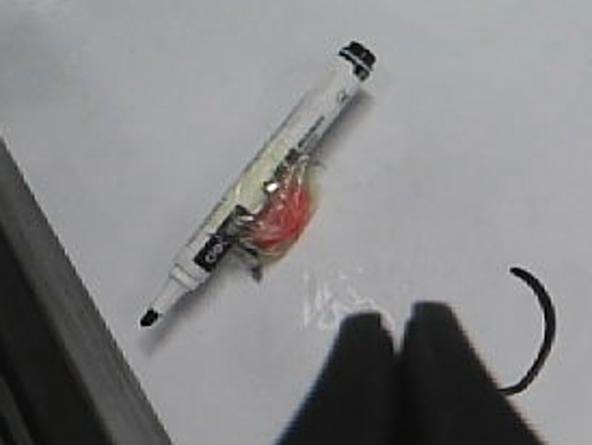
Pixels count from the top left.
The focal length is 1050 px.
- How far apart are point <508, 150> and point <353, 292> in real space, point to point, in cm? Return JSON.
- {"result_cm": 8.0}
- How far off is point <353, 292> from whoever took this picture, in cm? Return JSON.
- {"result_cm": 40.5}
- For this image, is the camera closer to point <383, 344> or not, when compared with point <508, 150>? Return JSON.
- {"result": true}
- please estimate depth for point <420, 178>
Use cm. Return JSON.
- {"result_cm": 41.2}
- Which sits further from the lens, point <271, 301> or point <37, 281>? Return JSON.
- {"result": "point <37, 281>"}
- Distance from camera to point <530, 361>: does it exceed 20 cm? Return JSON.
- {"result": true}
- How far from point <530, 361> is point <383, 344>, in cm? Return JSON.
- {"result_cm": 26.5}
